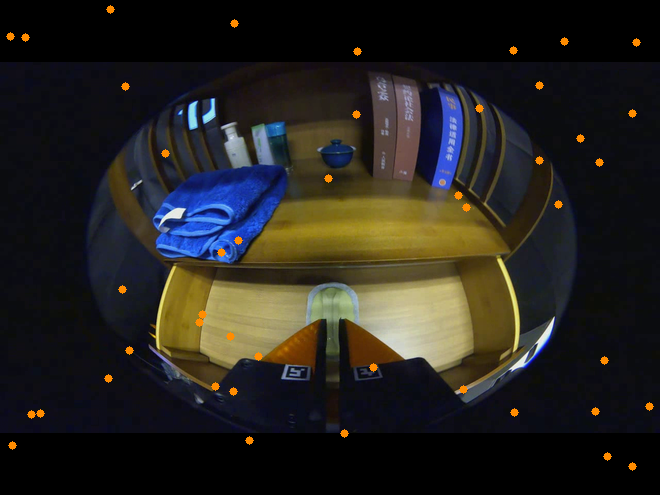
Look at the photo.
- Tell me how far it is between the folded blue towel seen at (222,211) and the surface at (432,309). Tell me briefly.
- About 12.8 in.
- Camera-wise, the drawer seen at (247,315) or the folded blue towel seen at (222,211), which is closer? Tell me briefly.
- Looks like the folded blue towel.
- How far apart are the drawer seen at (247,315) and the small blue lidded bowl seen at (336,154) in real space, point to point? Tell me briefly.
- Roughly 14.0 in.
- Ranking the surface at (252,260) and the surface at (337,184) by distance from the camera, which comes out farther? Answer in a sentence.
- That's the surface at (337,184).
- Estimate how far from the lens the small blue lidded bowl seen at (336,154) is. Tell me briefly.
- Roughly 9.9 in from the viewpoint.
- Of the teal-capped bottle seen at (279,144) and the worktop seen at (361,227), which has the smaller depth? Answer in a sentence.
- I'd say the worktop.
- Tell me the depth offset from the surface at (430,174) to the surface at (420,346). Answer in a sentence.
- I'd say -1.8 in.
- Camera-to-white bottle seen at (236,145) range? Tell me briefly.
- Maybe 8.7 in.
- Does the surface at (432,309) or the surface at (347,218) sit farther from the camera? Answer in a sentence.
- The surface at (432,309) is further away.
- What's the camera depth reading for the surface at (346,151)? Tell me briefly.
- 9.9 in from the camera.
